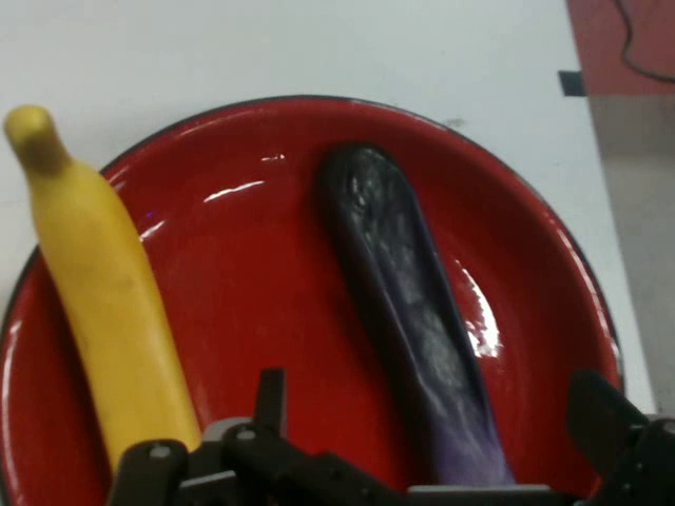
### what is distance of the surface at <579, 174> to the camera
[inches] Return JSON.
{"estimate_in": 13.1}

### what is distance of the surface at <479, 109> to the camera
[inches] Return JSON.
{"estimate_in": 13.5}

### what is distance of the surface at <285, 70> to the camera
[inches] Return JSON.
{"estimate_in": 13.6}

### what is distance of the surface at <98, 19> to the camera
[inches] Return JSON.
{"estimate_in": 13.7}

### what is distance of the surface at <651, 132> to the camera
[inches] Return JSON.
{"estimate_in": 42.6}

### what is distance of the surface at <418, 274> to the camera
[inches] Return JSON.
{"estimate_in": 11.0}

